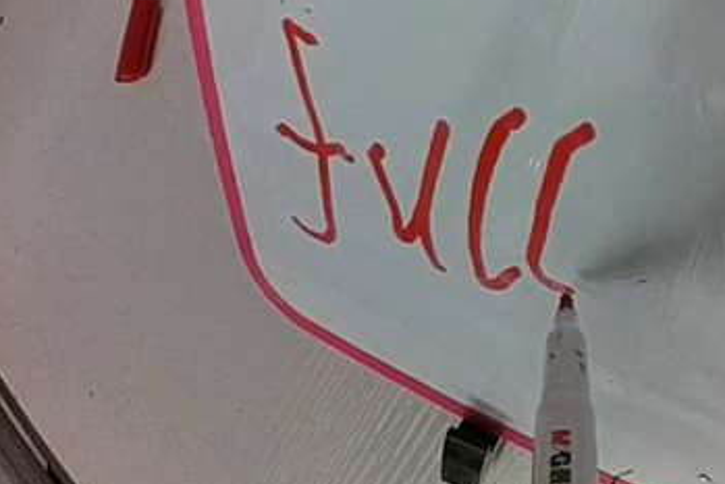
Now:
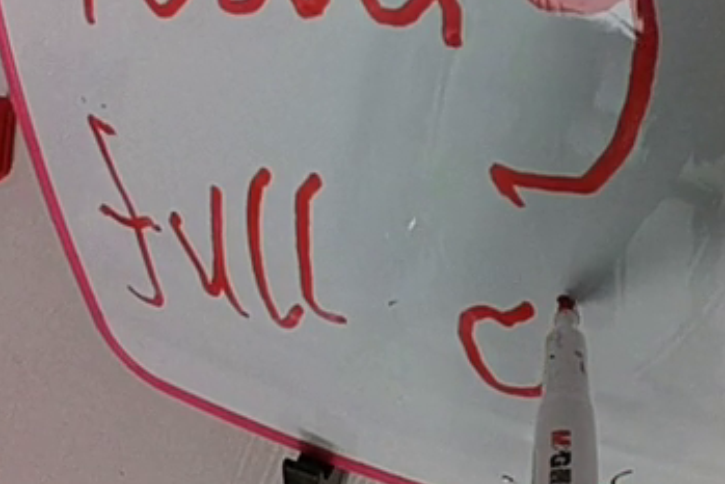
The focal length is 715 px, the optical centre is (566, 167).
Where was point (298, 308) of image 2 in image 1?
[514, 271]
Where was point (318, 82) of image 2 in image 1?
[626, 17]
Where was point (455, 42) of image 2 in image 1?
out of view
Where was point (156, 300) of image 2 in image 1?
[327, 236]
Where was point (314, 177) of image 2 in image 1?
[586, 128]
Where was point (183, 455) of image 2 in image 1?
[316, 401]
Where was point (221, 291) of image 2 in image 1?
[416, 239]
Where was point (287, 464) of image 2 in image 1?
[451, 432]
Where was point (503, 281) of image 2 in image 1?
out of view
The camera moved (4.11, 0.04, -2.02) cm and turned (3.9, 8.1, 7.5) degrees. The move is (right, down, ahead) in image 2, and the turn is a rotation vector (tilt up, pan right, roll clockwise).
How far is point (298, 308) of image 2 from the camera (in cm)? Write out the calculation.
Match in image 1: (514, 271)
Lens distortion: too large to triangulate
Estimated depth ≈ 18.1 cm
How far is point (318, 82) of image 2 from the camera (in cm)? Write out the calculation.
Match in image 1: (626, 17)
Lens distortion: too large to triangulate
Estimated depth ≈ 14.0 cm
